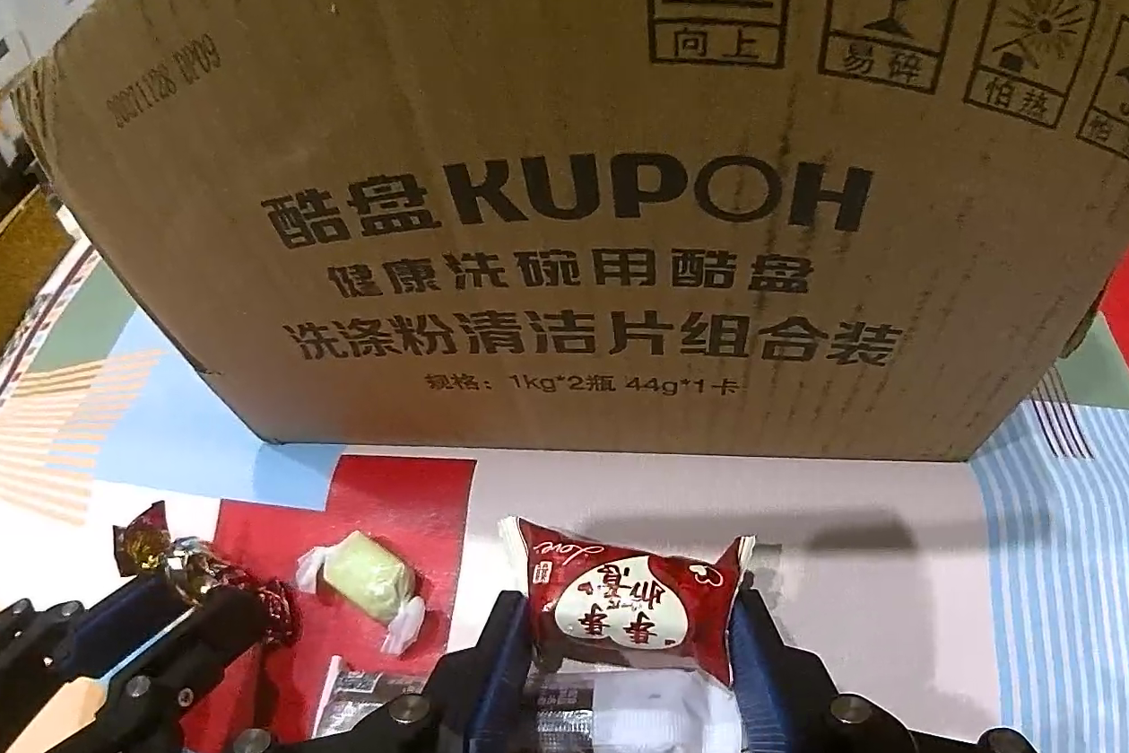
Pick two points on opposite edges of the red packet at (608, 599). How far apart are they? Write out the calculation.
Actual size ≈ 4.2 cm
Edges: (528, 593), (730, 610)
Size in the image = √((730 − 528)² + (610 − 593)²) = 203 px
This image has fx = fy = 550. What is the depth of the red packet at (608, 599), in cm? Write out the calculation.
Depth = focal length × actual size / size in the image = 550 × 4.2 / 203 = 11.4 cm
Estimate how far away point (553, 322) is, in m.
0.103
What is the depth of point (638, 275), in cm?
9.1
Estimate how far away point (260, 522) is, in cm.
14.8
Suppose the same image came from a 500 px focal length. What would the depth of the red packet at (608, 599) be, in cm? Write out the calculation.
Depth = focal length × actual size / size in the image = 500 × 4.2 / 203 = 10.3 cm
